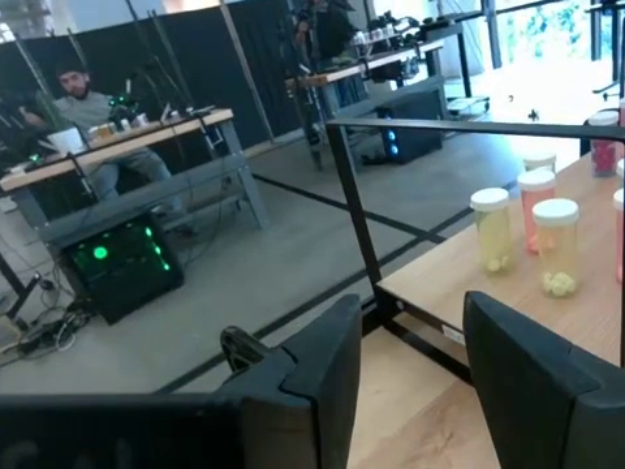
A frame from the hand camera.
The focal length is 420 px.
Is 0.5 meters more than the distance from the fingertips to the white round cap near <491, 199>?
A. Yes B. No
A.
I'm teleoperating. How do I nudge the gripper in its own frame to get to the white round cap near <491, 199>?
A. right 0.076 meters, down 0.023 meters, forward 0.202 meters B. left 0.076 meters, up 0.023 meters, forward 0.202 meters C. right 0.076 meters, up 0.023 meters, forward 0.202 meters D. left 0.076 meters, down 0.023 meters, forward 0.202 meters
A.
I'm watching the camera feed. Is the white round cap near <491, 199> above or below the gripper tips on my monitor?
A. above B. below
A.
